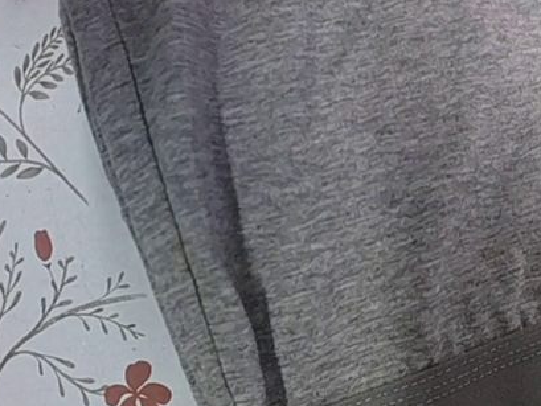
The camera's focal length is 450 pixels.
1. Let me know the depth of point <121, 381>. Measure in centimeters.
10.8cm
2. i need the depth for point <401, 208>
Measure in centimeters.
11.0cm
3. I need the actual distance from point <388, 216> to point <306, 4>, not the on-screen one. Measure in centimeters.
6.2cm
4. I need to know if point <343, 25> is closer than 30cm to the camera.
yes
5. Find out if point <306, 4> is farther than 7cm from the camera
yes
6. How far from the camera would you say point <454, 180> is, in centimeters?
11.1cm
